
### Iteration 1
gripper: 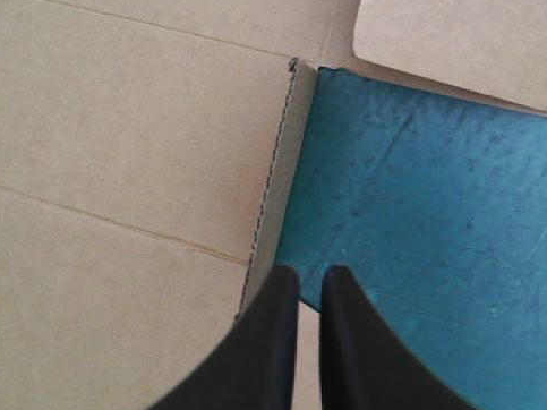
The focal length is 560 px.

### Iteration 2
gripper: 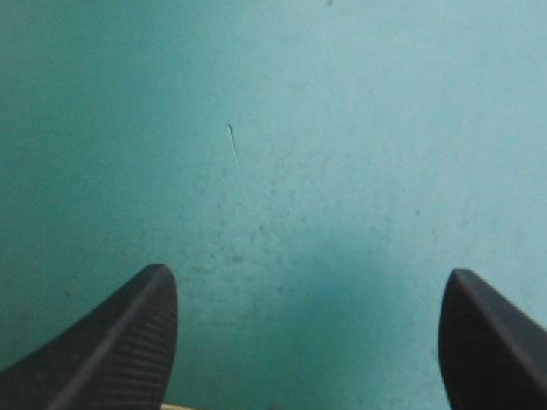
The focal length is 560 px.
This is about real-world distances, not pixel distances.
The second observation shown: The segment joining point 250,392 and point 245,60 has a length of 17 cm.
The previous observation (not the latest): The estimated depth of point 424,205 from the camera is 25 cm.
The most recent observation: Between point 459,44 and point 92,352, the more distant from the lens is point 459,44.
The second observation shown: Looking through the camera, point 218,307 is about 29 cm away.
